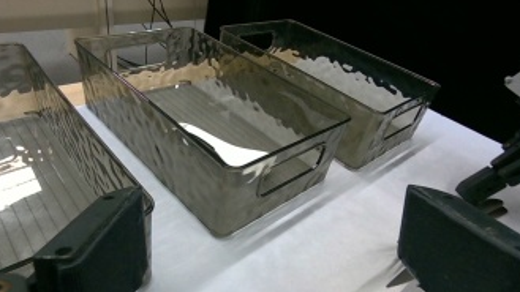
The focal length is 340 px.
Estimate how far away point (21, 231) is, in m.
0.255
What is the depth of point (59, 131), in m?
0.322
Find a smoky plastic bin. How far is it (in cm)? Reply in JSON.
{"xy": [231, 134], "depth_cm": 40.1}
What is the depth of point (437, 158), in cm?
43.9
